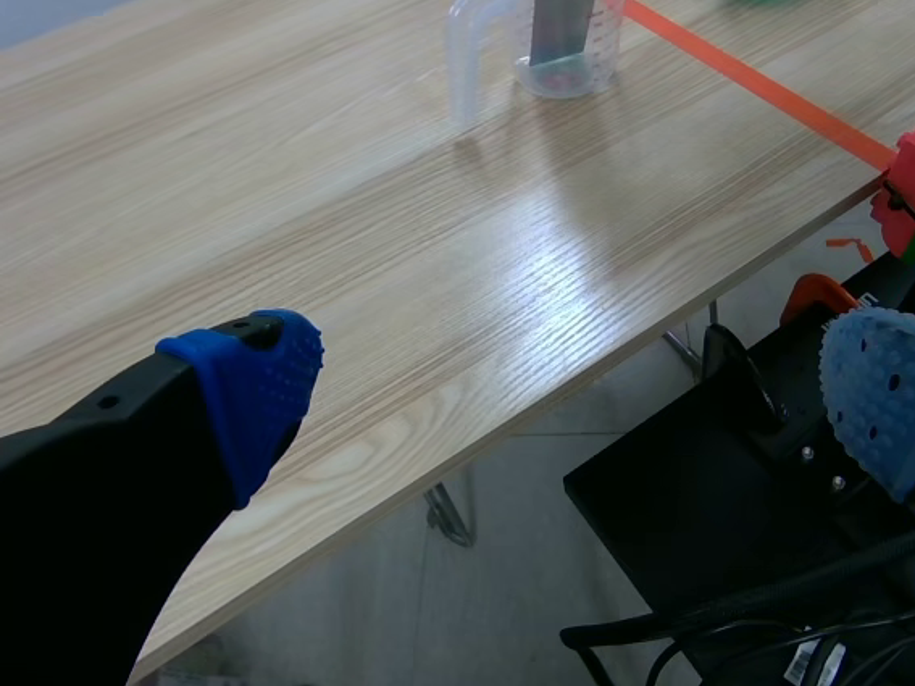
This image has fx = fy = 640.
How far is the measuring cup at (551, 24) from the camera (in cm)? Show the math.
Actual size ≈ 11.0 cm
Opposite edges: (448, 31), (620, 20)
Apparent size = √((620 - 448)² + (31 - 20)²) = 172 px
Distance = focal length · actual size / apparent size = 640 · 11.0 / 172 = 40.9 cm
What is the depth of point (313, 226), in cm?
39.9
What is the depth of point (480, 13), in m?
0.385
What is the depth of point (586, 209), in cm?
38.3
